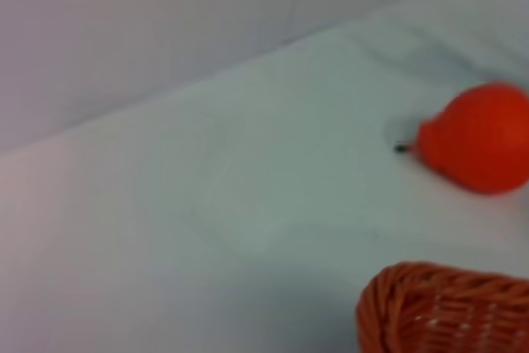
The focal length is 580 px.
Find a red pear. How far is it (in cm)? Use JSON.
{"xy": [484, 137], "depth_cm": 43.0}
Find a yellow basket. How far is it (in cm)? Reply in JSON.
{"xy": [479, 352], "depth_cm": 30.7}
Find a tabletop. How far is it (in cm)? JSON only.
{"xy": [193, 228], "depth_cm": 37.0}
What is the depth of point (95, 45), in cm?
37.2
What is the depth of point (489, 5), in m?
0.771
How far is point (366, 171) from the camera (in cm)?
45.5
